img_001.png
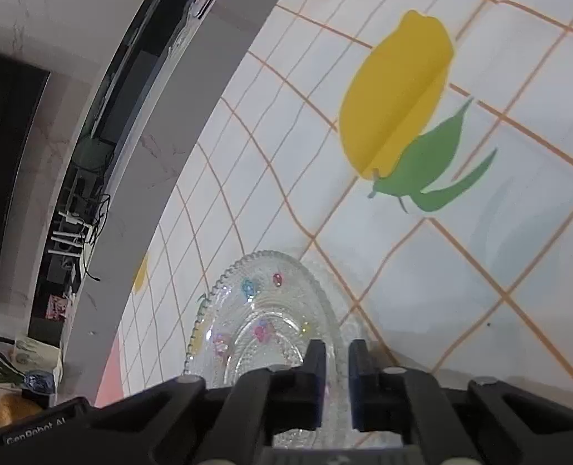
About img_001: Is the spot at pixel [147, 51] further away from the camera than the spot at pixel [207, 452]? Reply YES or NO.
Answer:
YES.
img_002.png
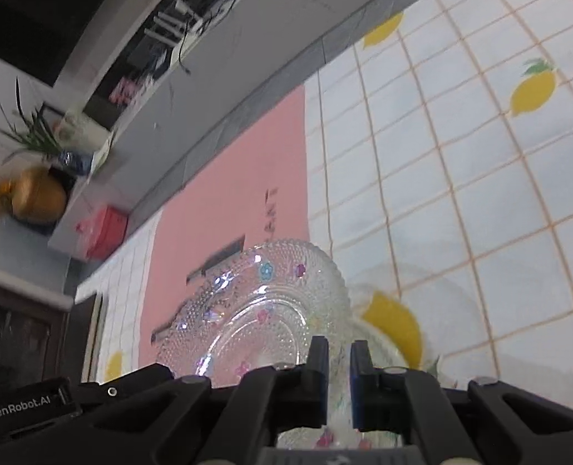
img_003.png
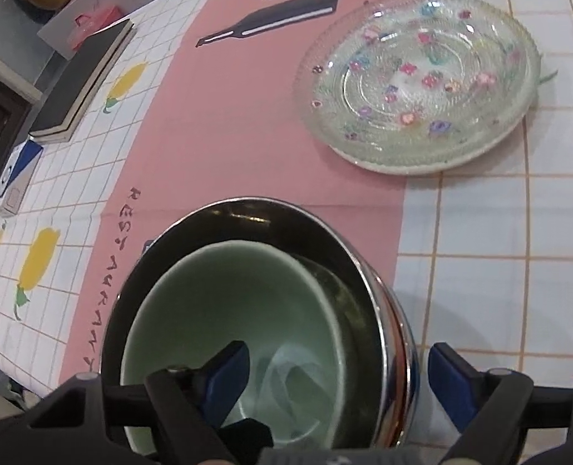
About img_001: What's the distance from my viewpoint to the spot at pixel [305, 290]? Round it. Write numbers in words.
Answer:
Nineteen centimetres.
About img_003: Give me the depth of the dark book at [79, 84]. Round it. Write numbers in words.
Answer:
Fifty-five centimetres.
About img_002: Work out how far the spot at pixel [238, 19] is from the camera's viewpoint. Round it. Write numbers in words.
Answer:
One hundred thirty centimetres.
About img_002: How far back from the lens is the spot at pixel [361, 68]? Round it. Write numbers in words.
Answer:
Thirty-seven centimetres.
